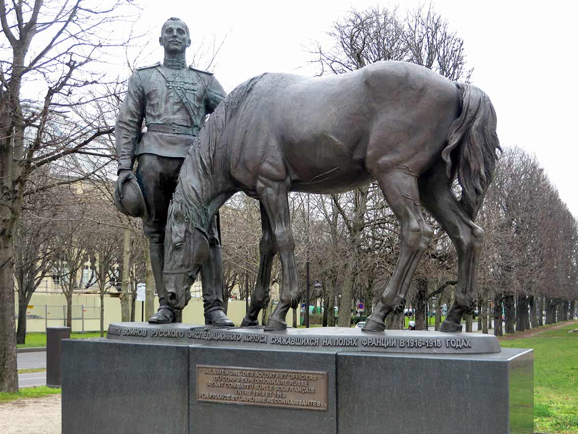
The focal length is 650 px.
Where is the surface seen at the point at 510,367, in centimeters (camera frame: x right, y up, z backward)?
(149, -101, -439)

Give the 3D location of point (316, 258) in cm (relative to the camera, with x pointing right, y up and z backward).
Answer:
(118, -178, -2788)

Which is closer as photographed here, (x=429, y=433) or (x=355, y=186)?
(x=429, y=433)

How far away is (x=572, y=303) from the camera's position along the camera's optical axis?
73938 mm

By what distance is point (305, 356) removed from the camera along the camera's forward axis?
4.96 meters

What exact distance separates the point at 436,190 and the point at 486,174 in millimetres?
422

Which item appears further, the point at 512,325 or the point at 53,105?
the point at 512,325

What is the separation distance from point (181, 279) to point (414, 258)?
2.09 meters

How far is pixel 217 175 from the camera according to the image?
5992 millimetres

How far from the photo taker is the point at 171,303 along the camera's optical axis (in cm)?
588

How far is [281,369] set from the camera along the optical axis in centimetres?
504

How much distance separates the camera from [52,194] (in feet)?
47.0

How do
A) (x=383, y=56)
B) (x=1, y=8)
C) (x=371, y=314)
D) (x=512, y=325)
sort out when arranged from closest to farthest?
1. (x=371, y=314)
2. (x=1, y=8)
3. (x=383, y=56)
4. (x=512, y=325)

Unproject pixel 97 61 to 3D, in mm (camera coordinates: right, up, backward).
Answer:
(-3645, 2960, -12414)

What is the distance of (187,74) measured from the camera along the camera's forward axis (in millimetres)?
6770

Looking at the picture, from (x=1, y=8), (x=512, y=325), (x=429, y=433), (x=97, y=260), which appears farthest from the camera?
(x=512, y=325)

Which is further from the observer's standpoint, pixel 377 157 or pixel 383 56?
pixel 383 56

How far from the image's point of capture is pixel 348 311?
20.4 metres

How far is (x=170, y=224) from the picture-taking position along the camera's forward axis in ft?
19.3

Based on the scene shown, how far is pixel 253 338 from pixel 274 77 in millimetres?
2338

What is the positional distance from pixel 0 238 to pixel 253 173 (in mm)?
8319

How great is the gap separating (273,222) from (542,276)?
123ft

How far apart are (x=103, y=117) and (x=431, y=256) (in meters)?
11.0
